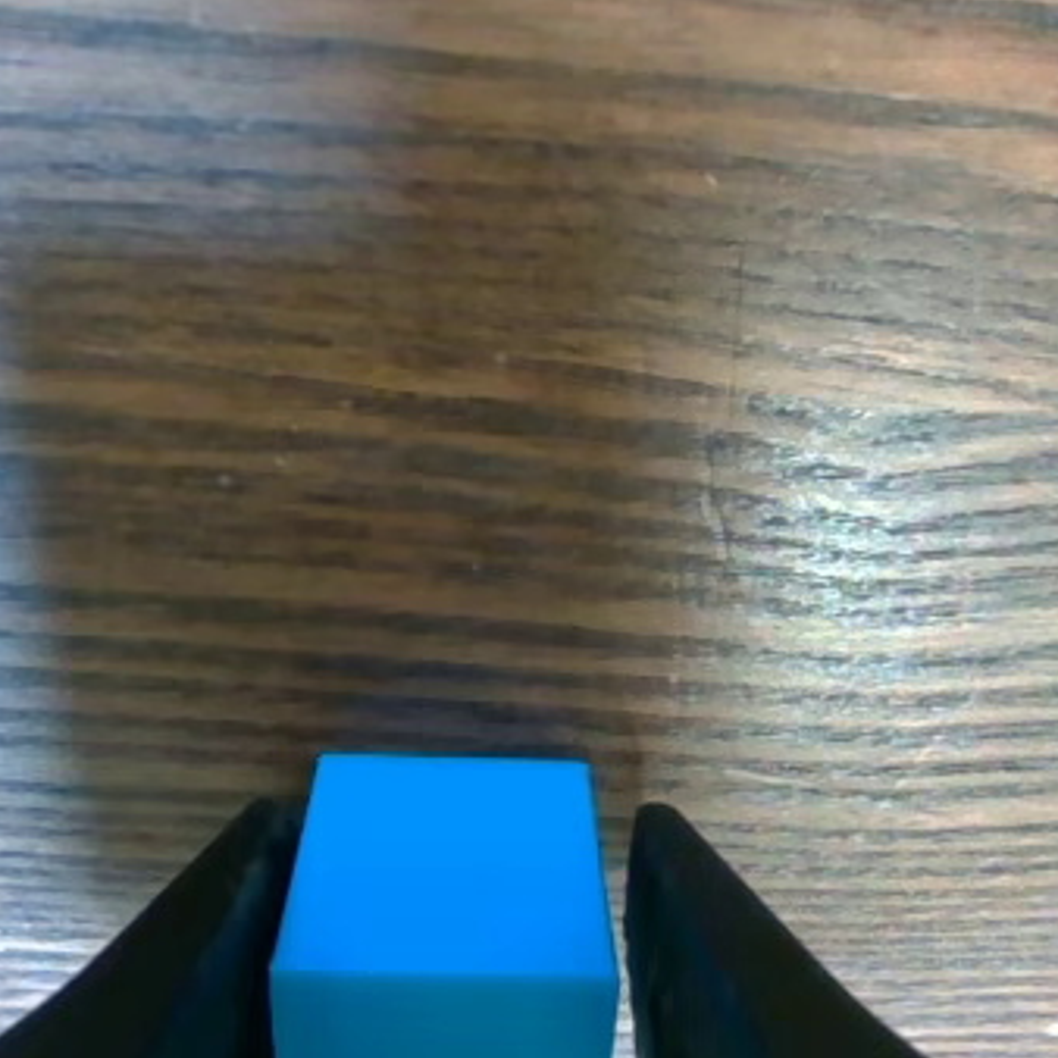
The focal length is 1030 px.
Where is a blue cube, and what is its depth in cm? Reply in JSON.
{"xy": [442, 965], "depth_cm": 7.3}
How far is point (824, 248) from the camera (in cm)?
7.9
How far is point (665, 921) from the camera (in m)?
0.079
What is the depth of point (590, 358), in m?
0.083
